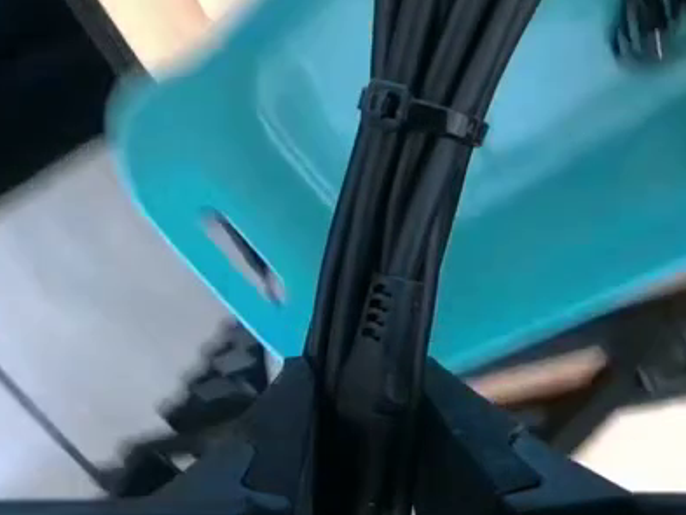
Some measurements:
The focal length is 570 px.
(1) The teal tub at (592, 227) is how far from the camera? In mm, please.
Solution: Around 257 mm
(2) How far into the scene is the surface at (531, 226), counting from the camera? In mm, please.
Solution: Around 291 mm
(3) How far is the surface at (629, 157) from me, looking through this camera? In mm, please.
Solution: Around 274 mm
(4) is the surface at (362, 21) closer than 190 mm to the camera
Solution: No
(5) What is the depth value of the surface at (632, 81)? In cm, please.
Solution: Around 28.7 cm
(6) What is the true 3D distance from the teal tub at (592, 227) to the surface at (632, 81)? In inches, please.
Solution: Around 3.4 in
